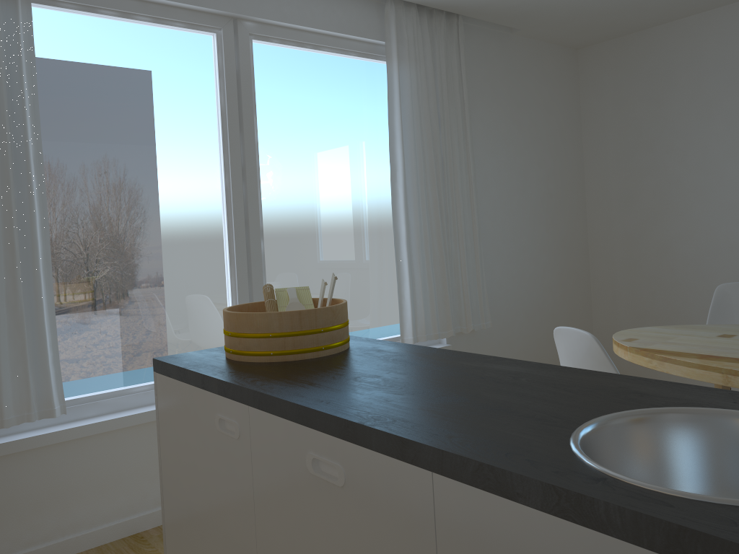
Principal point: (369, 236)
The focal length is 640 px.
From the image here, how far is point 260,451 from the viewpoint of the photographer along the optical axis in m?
1.43

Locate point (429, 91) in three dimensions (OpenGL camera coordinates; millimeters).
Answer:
(382, 923, -4051)

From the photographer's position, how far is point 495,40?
458 cm

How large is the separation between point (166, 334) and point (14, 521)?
0.97 m

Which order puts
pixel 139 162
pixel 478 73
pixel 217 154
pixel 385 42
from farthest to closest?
pixel 478 73 → pixel 385 42 → pixel 217 154 → pixel 139 162

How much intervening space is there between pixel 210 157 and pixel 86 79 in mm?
674

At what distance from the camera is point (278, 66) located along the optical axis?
355 centimetres

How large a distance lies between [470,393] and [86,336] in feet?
7.09

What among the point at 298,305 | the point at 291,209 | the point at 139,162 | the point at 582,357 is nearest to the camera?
the point at 298,305

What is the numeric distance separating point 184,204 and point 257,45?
98 cm

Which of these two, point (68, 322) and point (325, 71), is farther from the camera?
point (325, 71)

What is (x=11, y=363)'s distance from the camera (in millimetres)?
2505

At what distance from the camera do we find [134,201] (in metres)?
3.03

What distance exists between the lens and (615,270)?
5.06 meters

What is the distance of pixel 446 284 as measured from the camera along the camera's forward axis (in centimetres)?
399

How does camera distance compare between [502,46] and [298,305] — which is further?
[502,46]

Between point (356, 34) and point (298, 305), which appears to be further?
point (356, 34)

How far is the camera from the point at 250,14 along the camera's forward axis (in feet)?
11.0

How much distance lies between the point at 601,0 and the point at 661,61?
92cm

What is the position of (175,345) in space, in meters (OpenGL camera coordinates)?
(-0.95, -0.53, -3.13)

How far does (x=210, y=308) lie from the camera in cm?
325

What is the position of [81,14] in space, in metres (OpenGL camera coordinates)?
(-1.31, 1.01, -2.91)

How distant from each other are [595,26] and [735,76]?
3.26ft
